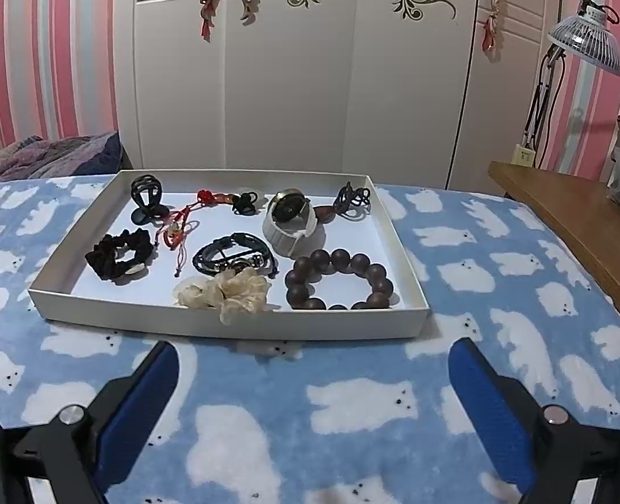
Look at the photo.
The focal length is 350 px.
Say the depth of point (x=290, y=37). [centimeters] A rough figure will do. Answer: That's 95 centimeters.
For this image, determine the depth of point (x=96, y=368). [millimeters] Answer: It's 222 millimeters away.
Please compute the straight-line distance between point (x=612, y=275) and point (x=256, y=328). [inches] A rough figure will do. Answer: Just about 19 inches.
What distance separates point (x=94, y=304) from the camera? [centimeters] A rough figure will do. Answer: I'd estimate 24 centimeters.
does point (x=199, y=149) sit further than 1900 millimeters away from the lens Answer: No.
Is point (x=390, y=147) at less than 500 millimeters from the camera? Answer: No.
